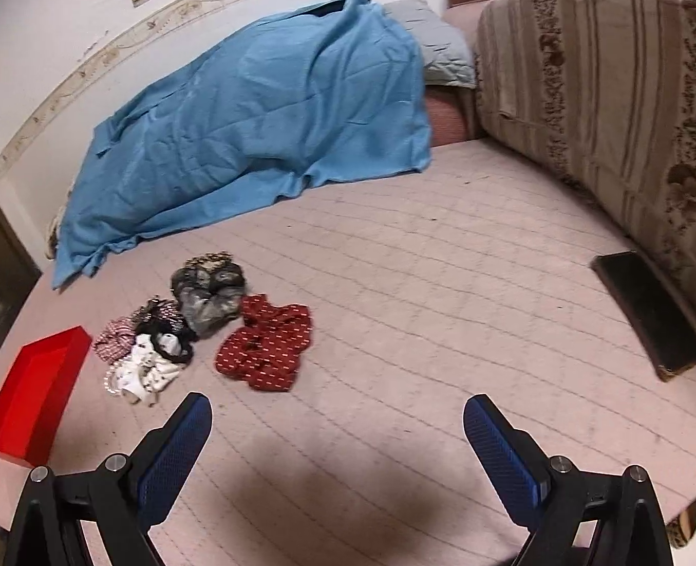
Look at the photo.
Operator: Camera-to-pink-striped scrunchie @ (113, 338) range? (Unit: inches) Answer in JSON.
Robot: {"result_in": 12.6}
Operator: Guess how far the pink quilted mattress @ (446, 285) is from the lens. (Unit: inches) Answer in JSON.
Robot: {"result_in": 12.0}
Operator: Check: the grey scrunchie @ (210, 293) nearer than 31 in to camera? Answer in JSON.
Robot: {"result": true}
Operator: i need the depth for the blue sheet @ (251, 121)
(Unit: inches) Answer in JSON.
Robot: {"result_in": 20.4}
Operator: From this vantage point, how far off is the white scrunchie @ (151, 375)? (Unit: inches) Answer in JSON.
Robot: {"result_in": 10.7}
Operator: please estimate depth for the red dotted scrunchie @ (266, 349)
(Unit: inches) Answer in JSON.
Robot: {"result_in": 10.0}
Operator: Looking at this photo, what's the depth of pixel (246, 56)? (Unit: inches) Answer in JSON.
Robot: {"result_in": 19.4}
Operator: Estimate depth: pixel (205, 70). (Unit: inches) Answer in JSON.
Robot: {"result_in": 21.8}
